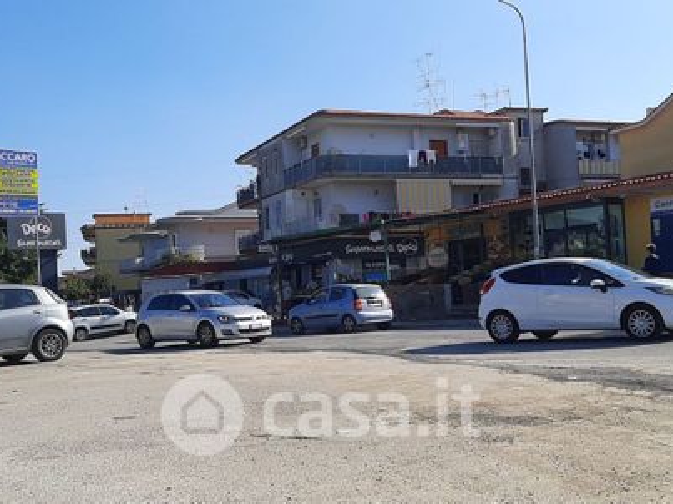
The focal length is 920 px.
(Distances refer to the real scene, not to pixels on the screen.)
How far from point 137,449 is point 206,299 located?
15519 mm

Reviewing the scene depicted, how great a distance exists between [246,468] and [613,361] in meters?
7.50

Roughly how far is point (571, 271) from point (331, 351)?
16.3ft

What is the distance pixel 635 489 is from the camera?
6.01 metres

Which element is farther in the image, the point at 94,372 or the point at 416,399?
the point at 94,372

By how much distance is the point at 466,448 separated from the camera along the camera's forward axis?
24.2 ft

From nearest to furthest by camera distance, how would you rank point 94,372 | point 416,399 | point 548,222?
point 416,399, point 94,372, point 548,222

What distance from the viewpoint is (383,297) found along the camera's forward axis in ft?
89.0

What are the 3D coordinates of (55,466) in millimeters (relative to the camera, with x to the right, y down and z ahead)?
(-2219, 1697, 7281)

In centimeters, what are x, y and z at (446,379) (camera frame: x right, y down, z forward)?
(138, 160, 1160)

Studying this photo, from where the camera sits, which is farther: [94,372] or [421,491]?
[94,372]

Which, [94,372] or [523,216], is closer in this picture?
[94,372]

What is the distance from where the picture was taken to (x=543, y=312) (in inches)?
655

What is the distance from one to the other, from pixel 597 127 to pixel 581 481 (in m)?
55.1

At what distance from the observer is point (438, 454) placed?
23.6ft

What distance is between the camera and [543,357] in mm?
14061

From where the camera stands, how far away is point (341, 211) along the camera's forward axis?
53699 millimetres

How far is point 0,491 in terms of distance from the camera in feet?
21.4

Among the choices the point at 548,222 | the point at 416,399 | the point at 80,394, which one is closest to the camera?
the point at 416,399

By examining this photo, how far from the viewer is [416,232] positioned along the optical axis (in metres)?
40.2

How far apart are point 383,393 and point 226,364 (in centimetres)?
542

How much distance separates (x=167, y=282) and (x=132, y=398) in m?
52.1

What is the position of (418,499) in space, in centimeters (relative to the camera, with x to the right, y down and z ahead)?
(53, 160, 597)
